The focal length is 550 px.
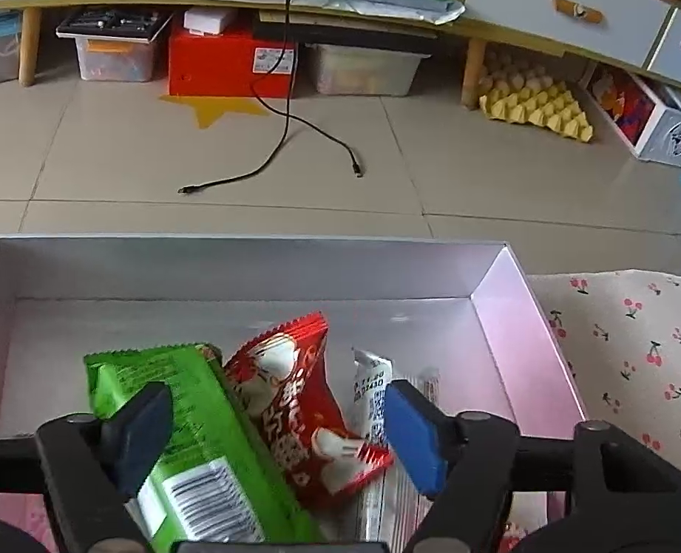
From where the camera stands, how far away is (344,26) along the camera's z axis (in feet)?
2.901

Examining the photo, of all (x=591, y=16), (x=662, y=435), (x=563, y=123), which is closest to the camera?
(x=662, y=435)

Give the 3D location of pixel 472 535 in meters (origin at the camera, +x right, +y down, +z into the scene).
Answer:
(0.018, 0.034, 0.066)

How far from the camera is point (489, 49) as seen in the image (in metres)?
1.190

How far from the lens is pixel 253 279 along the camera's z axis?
0.841 feet

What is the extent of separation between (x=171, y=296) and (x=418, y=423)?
0.571ft

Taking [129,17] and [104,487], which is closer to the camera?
[104,487]

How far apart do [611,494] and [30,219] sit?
2.591 feet

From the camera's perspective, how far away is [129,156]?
80.7cm

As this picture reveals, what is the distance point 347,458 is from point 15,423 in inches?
5.45

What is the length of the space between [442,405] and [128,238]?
16.4 cm

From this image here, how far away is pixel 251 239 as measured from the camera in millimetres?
238

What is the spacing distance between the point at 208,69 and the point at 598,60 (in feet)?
2.586

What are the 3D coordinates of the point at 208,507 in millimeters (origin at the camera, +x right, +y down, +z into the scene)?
(-40, 72, 157)

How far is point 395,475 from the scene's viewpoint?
0.196m

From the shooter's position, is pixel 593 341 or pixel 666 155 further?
pixel 666 155

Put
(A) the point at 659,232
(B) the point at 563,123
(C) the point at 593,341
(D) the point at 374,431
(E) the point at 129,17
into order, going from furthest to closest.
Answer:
(B) the point at 563,123 → (A) the point at 659,232 → (E) the point at 129,17 → (C) the point at 593,341 → (D) the point at 374,431

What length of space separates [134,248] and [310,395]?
0.097 meters

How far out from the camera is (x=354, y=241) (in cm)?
25.5

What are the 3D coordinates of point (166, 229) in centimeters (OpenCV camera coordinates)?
(-23.8, -6.5, 73.1)

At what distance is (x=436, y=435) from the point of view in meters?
0.101

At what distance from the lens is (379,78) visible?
1.015 m

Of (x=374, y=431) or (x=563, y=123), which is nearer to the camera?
(x=374, y=431)
